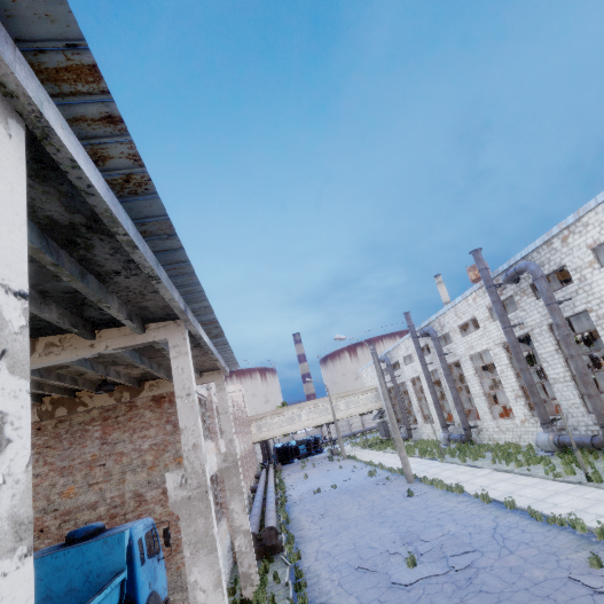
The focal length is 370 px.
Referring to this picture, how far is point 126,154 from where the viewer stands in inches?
149

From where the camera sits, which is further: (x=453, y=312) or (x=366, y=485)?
(x=453, y=312)

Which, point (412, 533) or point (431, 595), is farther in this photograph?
point (412, 533)

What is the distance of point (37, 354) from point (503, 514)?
15931 mm

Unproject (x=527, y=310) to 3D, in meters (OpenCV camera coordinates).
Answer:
(13.82, 0.50, 21.41)

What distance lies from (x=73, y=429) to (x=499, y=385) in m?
53.5

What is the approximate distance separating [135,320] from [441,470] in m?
22.9

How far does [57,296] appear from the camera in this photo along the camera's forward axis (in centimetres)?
656

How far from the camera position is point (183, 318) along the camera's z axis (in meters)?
7.74

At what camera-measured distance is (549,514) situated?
39.8 feet

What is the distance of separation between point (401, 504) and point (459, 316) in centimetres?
1593

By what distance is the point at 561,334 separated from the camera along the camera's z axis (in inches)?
698

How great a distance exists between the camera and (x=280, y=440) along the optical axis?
237 ft

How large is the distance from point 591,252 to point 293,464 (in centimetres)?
4784

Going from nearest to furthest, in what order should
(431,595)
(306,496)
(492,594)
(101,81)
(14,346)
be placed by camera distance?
(14,346) < (101,81) < (492,594) < (431,595) < (306,496)

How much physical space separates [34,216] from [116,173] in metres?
1.27

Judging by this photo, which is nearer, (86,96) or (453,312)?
(86,96)

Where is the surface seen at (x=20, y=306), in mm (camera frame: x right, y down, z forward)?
(-1813, 32, 2518)

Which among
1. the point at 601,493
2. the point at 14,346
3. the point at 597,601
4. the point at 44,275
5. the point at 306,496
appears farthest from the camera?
the point at 306,496

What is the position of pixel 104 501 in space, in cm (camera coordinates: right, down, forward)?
(-716, 732, 1392)

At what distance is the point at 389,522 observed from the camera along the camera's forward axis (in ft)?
53.7

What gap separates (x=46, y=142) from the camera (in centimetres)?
316

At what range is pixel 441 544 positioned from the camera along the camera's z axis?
1226cm
